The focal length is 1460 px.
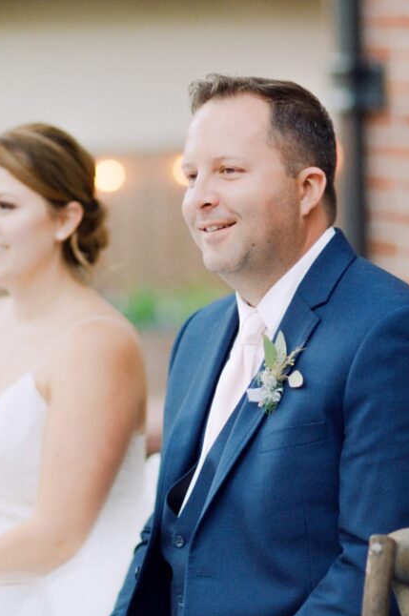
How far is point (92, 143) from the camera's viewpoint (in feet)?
39.4

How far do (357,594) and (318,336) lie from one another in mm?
496

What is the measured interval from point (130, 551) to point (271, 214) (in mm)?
1183

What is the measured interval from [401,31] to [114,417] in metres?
2.79

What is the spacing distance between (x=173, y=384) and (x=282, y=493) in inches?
25.1

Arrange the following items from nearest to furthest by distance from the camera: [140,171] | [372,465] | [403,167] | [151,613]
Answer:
[372,465] → [151,613] → [403,167] → [140,171]

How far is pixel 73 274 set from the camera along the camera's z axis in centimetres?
402

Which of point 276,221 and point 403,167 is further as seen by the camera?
point 403,167

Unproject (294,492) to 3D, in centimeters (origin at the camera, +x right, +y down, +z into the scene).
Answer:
(17, 34, 273)

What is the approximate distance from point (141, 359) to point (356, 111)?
102 inches

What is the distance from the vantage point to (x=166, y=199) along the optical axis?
1108 centimetres

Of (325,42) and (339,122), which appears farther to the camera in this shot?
(325,42)

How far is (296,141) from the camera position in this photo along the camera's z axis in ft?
9.56

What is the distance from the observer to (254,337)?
3003mm

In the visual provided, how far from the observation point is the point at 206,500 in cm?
289

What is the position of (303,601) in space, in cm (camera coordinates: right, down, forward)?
(19, 55, 275)

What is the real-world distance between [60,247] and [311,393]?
1.43m

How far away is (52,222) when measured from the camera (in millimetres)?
3943

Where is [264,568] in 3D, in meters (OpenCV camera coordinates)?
(0.11, 0.49, 2.78)

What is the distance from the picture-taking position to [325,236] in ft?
9.75

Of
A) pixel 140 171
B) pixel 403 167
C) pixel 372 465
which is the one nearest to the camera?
pixel 372 465

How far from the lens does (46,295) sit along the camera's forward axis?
157 inches

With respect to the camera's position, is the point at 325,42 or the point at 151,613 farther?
the point at 325,42
